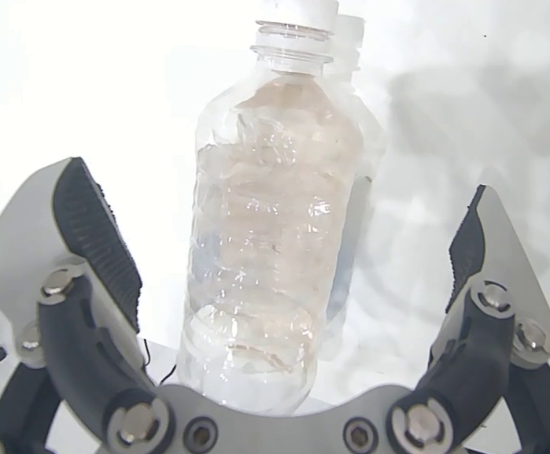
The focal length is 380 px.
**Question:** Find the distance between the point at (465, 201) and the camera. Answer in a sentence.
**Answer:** Its depth is about 16.5 cm.

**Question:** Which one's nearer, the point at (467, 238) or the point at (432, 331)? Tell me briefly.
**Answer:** Should be the point at (467, 238).

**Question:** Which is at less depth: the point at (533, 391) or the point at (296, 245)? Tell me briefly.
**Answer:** Closer: the point at (533, 391)

